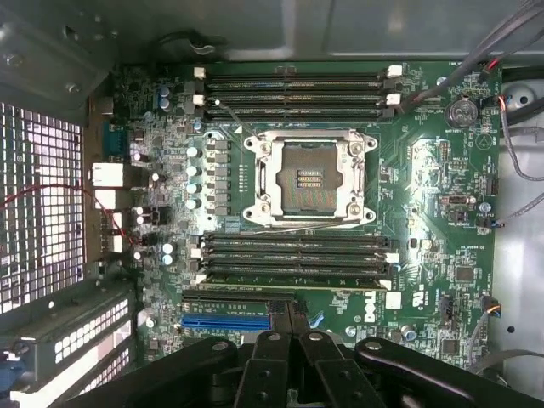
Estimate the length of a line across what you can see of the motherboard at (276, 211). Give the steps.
True span ≈ 29.5 cm
Edge pixels: (117, 209), (493, 214)
Apparent span = √((493 - 117)² + (214 - 209)²) = 376 px
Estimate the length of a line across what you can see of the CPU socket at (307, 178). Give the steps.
True span ≈ 8.4 cm
Edge pixels: (256, 178), (364, 178)
Apparent span = 364 - 256 = 108 px
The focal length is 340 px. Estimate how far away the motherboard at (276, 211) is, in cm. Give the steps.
Distance = focal length × true span / apparent span = 340 × 29.5 / 376 = 26.7 cm
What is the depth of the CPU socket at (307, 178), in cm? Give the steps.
Distance = focal length × true span / apparent span = 340 × 8.4 / 108 = 26.4 cm
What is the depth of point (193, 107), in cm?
26.6
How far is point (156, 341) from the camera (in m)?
0.282
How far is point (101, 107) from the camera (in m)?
0.251
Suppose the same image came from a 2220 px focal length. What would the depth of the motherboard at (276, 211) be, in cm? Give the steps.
Distance = focal length × true span / apparent span = 2220 × 29.5 / 376 = 174.2 cm
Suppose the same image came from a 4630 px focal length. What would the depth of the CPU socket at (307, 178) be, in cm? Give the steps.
Distance = focal length × true span / apparent span = 4630 × 8.4 / 108 = 360.1 cm
